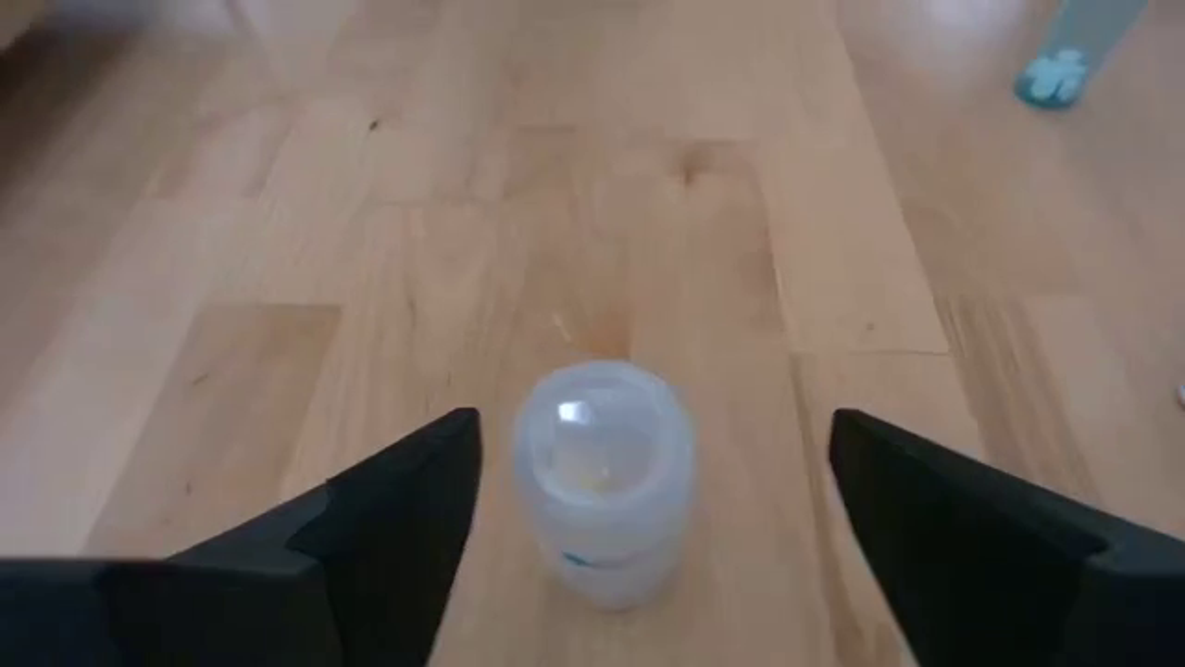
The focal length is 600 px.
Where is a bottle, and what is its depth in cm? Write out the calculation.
Position in the image: (602, 425)
Edges: (519, 485), (693, 485)
Apparent size = 693 − 519 = 174 px
Actual size ≈ 2.8 cm
Distance from the camera = focal length × actual size / apparent size = 600 × 2.8 / 174 = 9.7 cm
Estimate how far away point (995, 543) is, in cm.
6.7
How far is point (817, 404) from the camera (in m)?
0.166
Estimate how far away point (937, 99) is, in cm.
23.9
